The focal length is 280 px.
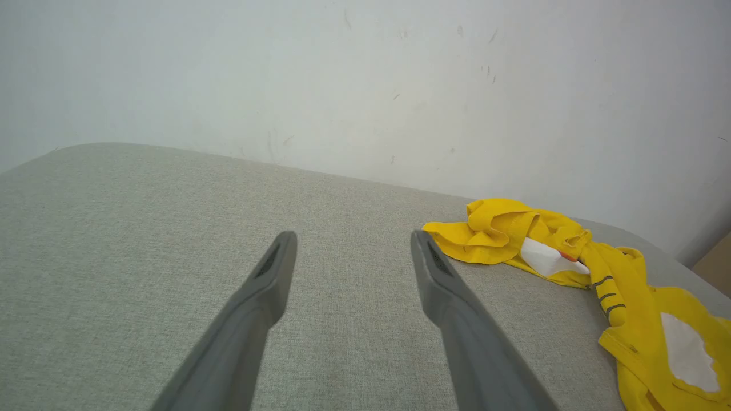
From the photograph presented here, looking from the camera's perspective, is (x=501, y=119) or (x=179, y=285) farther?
(x=501, y=119)

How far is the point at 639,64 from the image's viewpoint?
521 mm

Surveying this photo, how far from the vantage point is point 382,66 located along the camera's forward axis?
50.7cm

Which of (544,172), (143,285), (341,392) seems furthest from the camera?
(544,172)

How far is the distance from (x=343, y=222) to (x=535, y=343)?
21.0 cm

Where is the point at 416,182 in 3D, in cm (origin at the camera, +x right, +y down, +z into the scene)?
(12.2, -3.8, 63.3)

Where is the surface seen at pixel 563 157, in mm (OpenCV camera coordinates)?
(453, -94, 619)

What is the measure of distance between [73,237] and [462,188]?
25.10 inches

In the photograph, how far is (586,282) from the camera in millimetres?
294

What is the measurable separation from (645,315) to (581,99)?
19.21 inches

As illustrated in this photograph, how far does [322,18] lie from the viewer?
46.5 centimetres

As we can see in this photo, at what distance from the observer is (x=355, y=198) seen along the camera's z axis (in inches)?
14.84

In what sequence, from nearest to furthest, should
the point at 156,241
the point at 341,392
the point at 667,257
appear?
the point at 341,392, the point at 156,241, the point at 667,257

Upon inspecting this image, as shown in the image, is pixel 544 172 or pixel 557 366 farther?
pixel 544 172

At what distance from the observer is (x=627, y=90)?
0.546m

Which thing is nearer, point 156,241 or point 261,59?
point 156,241

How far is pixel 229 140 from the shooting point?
0.566m

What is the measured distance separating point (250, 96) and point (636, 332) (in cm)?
61.4

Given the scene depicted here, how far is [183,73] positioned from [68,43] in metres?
0.198

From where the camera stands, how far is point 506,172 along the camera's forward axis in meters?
0.632

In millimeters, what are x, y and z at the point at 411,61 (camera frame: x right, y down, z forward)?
(89, -250, 505)

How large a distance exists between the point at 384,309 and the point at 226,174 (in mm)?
277

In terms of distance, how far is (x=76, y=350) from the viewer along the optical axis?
15.8cm
